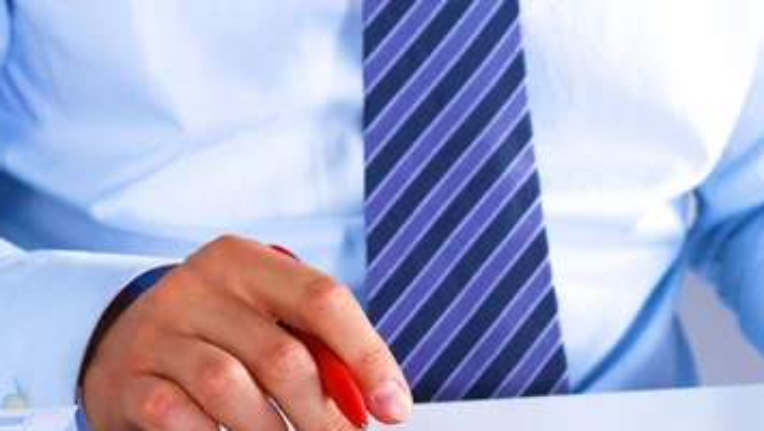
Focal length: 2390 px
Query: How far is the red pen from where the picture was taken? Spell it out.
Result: Seventy-eight centimetres
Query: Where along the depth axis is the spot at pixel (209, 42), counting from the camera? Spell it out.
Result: One hundred centimetres
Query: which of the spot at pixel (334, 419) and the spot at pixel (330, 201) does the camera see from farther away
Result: The spot at pixel (330, 201)
